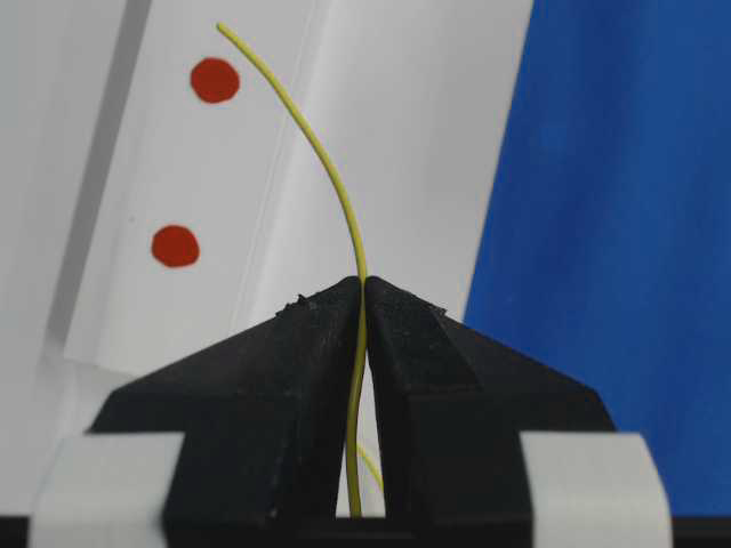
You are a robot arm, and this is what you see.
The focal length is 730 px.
The estimated depth of the spot at (x=516, y=58) from the camera is 300 millimetres.
As the crow flies, the spot at (x=344, y=19) to the spot at (x=567, y=90) is 97 millimetres.
The spot at (x=118, y=70) appears at a camera distance of 275 millimetres.
In camera coordinates, the spot at (x=89, y=206) has a depth of 274 millimetres.
The spot at (x=567, y=90) has a depth from the camera of 302 millimetres.
The spot at (x=22, y=420) sits 271 millimetres from the camera.
As the crow flies, the spot at (x=89, y=206) to the spot at (x=516, y=58) is 180 millimetres.
